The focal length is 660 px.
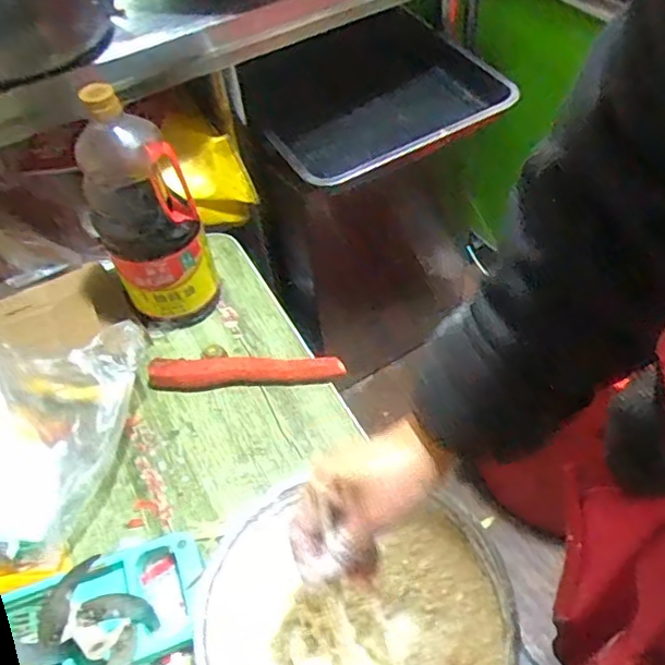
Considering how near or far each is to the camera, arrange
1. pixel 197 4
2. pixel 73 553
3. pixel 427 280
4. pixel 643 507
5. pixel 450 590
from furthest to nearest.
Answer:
pixel 427 280 → pixel 197 4 → pixel 73 553 → pixel 450 590 → pixel 643 507

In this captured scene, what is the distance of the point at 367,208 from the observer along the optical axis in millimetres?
1195

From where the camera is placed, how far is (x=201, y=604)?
0.517 m

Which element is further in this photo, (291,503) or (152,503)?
(152,503)

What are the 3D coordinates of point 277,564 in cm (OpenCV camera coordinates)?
(-4.5, 19.1, 54.2)

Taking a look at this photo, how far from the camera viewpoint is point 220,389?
2.593 feet

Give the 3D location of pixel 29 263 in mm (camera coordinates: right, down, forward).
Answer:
(-432, -99, 936)

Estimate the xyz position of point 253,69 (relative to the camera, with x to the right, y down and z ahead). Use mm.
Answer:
(-130, -432, 1076)

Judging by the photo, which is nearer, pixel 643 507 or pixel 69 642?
pixel 643 507

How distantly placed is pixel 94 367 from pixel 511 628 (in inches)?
18.83

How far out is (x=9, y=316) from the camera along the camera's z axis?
3.044 ft

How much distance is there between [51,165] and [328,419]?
0.637 m

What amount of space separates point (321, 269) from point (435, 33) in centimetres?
57.7

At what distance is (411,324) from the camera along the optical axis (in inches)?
60.26

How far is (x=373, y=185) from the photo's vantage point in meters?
1.149

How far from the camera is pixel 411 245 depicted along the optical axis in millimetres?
1362

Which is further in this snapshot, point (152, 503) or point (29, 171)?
point (29, 171)

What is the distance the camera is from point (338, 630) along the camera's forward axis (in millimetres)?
501

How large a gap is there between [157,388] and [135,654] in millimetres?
312

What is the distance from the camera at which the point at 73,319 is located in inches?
38.13

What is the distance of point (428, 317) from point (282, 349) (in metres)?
0.775

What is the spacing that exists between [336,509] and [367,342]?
1125 mm

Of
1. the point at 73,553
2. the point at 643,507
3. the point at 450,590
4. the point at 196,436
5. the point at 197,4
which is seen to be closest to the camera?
the point at 643,507
